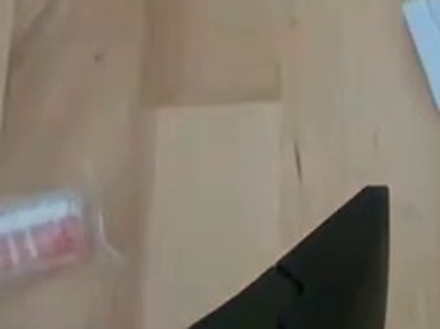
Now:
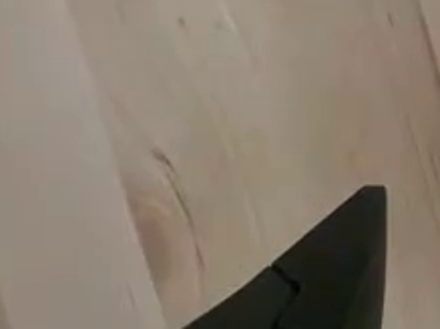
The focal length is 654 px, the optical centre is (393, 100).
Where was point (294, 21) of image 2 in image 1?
out of view
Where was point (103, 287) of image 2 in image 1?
out of view
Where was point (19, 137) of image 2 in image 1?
out of view
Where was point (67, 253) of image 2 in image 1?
out of view
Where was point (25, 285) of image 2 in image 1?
out of view
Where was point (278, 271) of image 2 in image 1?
on the gripper
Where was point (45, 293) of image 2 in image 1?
out of view
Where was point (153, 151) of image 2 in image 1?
out of view
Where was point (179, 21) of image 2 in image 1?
hidden
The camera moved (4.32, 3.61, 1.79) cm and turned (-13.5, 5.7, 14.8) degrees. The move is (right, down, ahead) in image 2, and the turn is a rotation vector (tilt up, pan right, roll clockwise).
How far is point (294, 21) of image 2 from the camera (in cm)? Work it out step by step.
Match in image 1: out of view, so can't triangulate
Depth ≈ 17.8 cm
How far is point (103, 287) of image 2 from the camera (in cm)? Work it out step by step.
Match in image 1: out of view, so can't triangulate
Depth ≈ 17.8 cm
